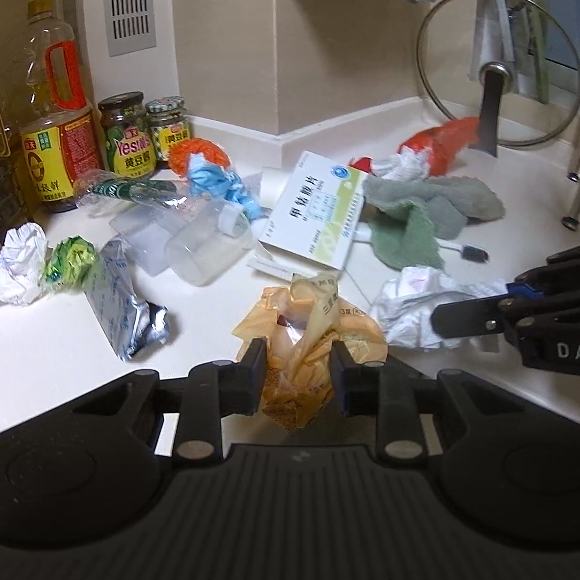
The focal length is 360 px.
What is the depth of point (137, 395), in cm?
7.9
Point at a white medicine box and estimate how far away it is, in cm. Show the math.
Position in the image: (313, 212)
Edge pixels: (281, 194), (357, 224)
Apparent size = sqrt((357 - 281)^2 + (224 - 194)^2) = 82 px
True size ≈ 7.1 cm
Distance = focal length * true size / apparent size = 360 * 7.1 / 82 = 31.2 cm
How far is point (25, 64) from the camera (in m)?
0.28
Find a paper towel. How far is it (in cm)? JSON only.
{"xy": [410, 302], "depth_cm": 19.4}
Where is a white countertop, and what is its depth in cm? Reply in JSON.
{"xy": [223, 312], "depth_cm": 27.1}
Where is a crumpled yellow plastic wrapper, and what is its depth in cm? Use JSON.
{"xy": [310, 321], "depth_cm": 14.8}
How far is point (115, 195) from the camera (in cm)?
32.4
